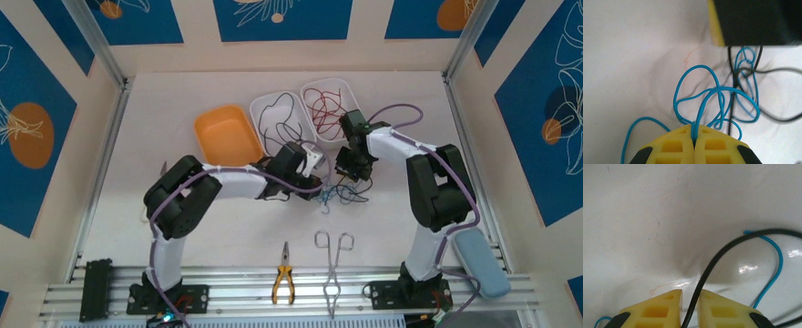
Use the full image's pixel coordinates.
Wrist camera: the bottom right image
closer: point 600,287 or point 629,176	Point 629,176
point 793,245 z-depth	8.2 cm
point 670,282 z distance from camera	10.6 cm
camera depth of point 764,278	9.3 cm
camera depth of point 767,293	9.7 cm
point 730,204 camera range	7.8 cm
